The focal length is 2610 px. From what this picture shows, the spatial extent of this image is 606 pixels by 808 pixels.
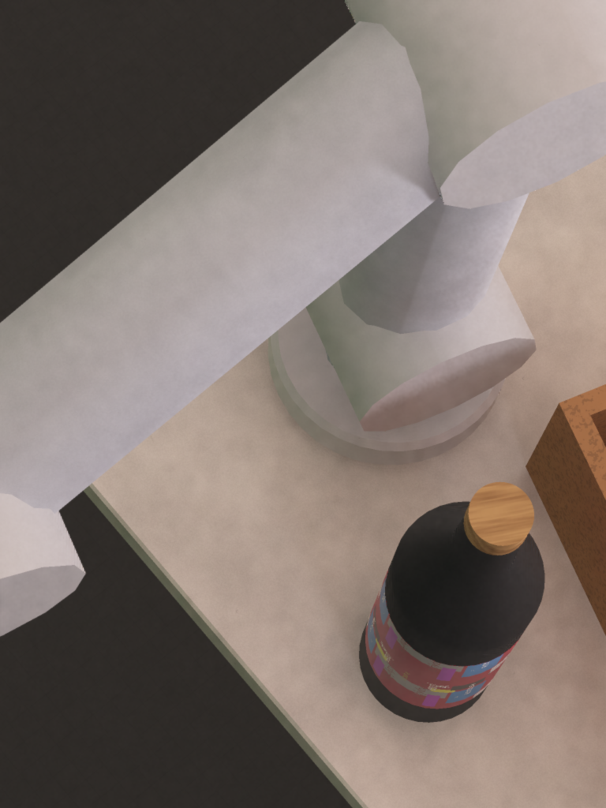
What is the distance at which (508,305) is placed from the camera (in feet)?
4.57

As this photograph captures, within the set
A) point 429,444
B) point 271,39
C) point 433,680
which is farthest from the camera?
point 271,39

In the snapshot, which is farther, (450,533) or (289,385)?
(289,385)

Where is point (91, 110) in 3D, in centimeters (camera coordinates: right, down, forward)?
(-20.8, -29.0, 257.2)

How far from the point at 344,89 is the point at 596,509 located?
384 millimetres

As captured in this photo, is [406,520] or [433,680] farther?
[406,520]

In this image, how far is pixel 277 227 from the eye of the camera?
3.603ft

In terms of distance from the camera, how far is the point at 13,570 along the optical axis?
1.11 metres

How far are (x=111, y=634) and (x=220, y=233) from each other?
1350 millimetres

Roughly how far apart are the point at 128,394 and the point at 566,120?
0.22m

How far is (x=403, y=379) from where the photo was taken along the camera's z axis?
1364 mm

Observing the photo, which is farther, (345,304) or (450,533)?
(345,304)

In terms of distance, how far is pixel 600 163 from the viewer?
5.134 feet

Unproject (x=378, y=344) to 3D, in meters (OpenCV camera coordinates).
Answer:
(0.040, -0.031, 1.373)

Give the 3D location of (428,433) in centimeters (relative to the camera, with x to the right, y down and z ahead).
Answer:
(7.1, 1.7, 146.9)

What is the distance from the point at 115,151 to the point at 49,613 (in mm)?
467

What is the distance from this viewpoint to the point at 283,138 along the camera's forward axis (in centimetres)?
109.9

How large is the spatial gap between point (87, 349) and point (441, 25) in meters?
0.20

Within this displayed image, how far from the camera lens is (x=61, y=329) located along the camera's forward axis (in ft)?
3.66

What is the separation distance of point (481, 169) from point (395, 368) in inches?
11.15

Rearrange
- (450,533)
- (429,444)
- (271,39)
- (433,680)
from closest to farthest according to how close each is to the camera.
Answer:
(450,533)
(433,680)
(429,444)
(271,39)

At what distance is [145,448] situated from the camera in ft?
4.89

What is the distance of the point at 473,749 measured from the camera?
1451 mm
